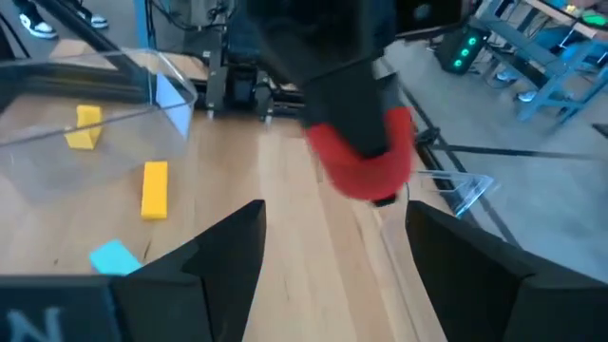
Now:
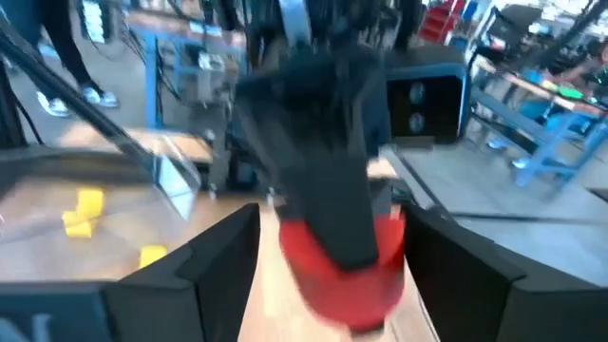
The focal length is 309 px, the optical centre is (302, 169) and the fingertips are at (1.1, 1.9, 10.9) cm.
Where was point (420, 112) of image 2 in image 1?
[427, 3]
